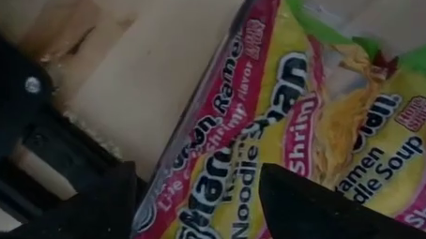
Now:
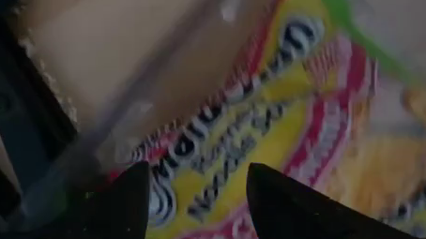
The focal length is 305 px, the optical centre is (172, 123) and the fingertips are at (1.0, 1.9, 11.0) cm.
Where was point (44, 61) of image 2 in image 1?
[84, 121]
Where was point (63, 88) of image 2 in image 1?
[104, 136]
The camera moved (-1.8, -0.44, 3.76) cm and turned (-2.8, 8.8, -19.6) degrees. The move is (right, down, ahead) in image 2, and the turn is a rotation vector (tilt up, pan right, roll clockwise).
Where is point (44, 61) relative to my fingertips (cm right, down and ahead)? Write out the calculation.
Match in image 1: (84, 121)
Lens distortion: small
With the camera's turn undone = (84, 121) rotated by (2.8, -8.8, 19.6) degrees = (40, 66)
Parallax in y = 66 - 61 = 5 px, too small to triangulate
Estimated depth ≈ 15.9 cm
Right of the camera = (x - centre x) × depth / focal length = (44 - 172) × 15.9 / 305 = -6.7 cm
Down from the camera = (y - centre y) × depth / focal length = (61 - 123) × 15.9 / 305 = -3.2 cm
From the fingertips = (right, down, depth) - fingertips = (-6.7, -3.2, 15.9) - (1.0, 1.9, 11.0) = (-7.7, -5.1, 4.9) cm
Between the fingers? no
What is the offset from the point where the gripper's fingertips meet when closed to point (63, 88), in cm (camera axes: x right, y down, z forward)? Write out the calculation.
Match in image 1: (104, 136)
Lens distortion: small
With the camera's turn undone = (104, 136) rotated by (2.8, -8.8, 19.6) degrees = (56, 89)
Parallax in x = 56 - 63 = -7 px, too small to triangulate
Estimated depth ≈ 16.4 cm
Right of the camera = (x - centre x) × depth / focal length = (63 - 172) × 16.4 / 305 = -5.9 cm
Down from the camera = (y - centre y) × depth / focal length = (88 - 123) × 16.4 / 305 = -1.9 cm
From the fingertips = (right, down, depth) - fingertips = (-5.9, -1.9, 16.4) - (1.0, 1.9, 11.0) = (-6.9, -3.8, 5.4) cm
Between the fingers? no
